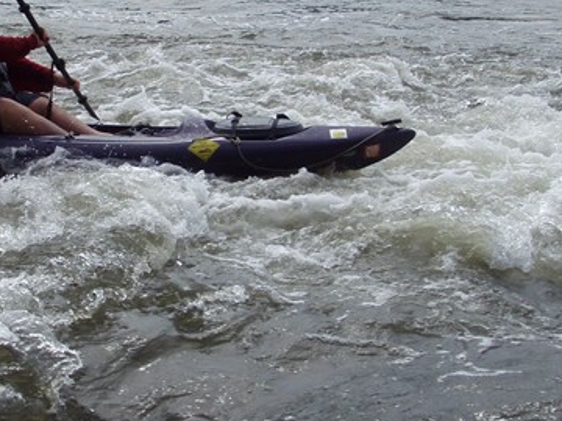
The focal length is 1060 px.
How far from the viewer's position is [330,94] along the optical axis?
969cm

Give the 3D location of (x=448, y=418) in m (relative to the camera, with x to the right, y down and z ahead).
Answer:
(0.67, 0.84, 4.40)

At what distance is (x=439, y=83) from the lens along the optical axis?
33.6ft

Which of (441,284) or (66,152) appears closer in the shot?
(441,284)

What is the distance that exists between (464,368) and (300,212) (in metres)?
1.98

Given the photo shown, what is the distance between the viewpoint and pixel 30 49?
6.94 metres

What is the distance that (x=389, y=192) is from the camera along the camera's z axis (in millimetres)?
6877

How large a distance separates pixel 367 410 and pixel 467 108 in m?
5.33

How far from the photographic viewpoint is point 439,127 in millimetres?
8613

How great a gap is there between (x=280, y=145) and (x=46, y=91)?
2034 mm

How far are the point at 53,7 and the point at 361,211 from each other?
26.2 feet

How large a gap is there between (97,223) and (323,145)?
1777 millimetres

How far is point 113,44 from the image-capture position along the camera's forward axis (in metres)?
11.4

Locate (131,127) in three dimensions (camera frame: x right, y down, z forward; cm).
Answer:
(-108, -60, 758)

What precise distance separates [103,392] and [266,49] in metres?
7.44

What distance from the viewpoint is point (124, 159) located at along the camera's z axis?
7.03 m

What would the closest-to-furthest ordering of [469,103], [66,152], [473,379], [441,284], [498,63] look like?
[473,379]
[441,284]
[66,152]
[469,103]
[498,63]

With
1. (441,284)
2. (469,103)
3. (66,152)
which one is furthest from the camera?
(469,103)

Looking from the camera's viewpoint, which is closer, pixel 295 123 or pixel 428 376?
pixel 428 376

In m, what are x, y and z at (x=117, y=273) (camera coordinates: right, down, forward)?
(-0.87, 0.34, 5.64)

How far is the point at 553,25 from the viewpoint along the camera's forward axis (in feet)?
43.7

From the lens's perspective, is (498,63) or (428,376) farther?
(498,63)

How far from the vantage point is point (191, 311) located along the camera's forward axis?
5297 mm
